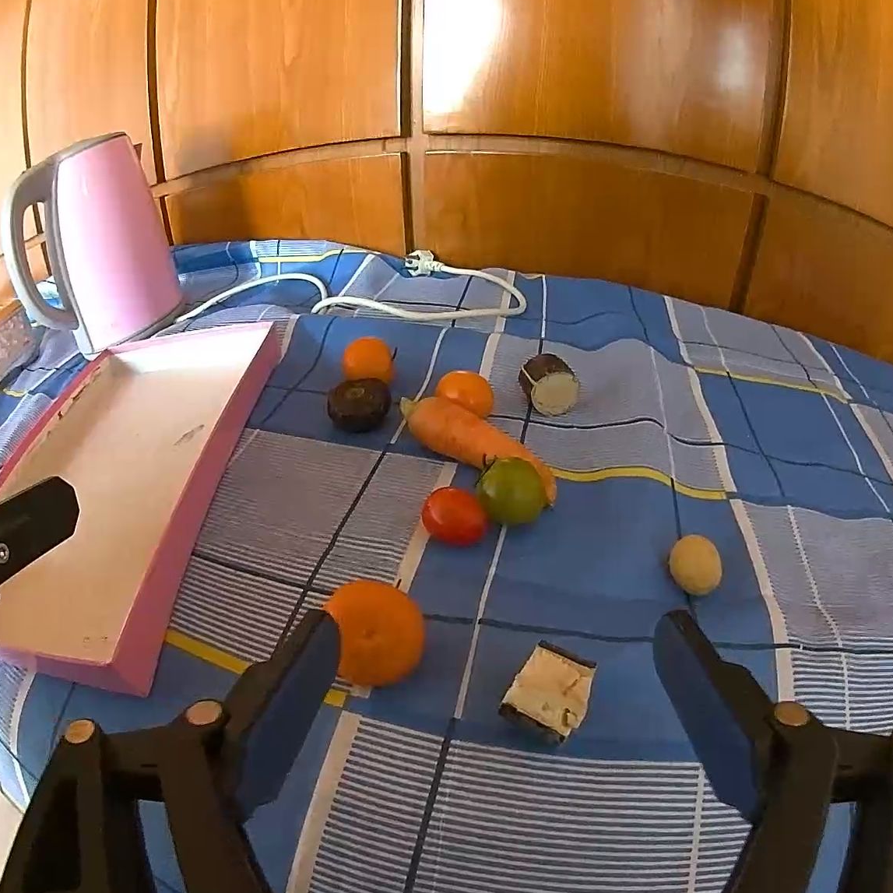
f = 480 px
When the red tomato at (451, 515) is spotted after the pink kettle during a straight side-to-side glance across the photo, toward which side, left or right, is the glance moving?
right
Turn the image a quarter turn counterclockwise. Which of the pink kettle or the orange at (378, 617) would then be further left?
the pink kettle
Measuring horizontal pixel position from the image's left edge, is the orange at (378, 617) nearer to that edge than the pink kettle?
no
In top-left-origin pixel coordinates, would checking whether the y of the carrot is below the y of the orange at (378, 617) numerically return true?
yes
For someone facing the lens head-on, which arm, left or right, could reach the blue checked cloth at (888, 585) without crossing their body?
left
